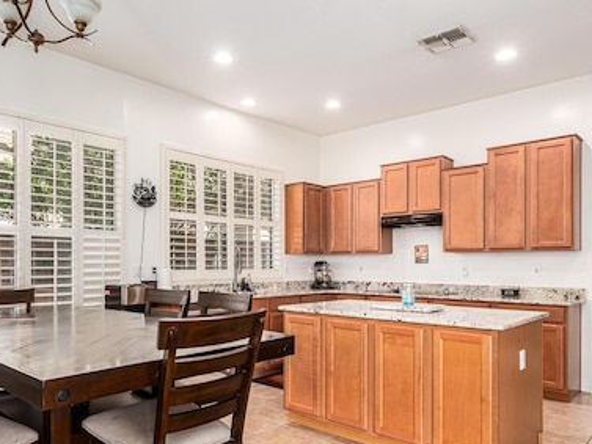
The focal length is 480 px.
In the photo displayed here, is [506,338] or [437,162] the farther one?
[437,162]

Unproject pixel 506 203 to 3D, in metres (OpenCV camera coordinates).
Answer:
(2.14, -0.17, 5.22)

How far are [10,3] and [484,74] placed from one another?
4.22m

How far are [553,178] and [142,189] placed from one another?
3.99 meters

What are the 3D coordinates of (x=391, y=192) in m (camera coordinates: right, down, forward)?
(1.16, -0.35, 6.17)

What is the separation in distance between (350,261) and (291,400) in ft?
11.6

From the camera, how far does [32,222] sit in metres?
3.95

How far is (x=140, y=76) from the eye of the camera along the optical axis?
4816 millimetres

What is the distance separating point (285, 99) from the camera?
5.62 meters

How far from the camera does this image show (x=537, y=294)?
16.5 ft

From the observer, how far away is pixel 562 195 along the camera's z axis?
4.85m

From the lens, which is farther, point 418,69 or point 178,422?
point 418,69

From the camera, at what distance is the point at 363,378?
10.6 feet

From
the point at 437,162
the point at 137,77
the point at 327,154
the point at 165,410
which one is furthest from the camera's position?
the point at 327,154

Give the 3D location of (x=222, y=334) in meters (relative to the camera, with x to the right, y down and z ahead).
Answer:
(-0.26, 0.40, 1.65)

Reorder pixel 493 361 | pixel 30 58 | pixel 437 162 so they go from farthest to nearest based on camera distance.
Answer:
pixel 437 162 → pixel 30 58 → pixel 493 361

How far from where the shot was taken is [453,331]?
2.86m

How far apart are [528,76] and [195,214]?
3681mm

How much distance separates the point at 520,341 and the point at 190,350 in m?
2.13

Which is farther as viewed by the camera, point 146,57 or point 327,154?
point 327,154

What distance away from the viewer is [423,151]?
6274 millimetres

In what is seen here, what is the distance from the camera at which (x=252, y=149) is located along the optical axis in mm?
6221

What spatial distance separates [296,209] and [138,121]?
2488 millimetres
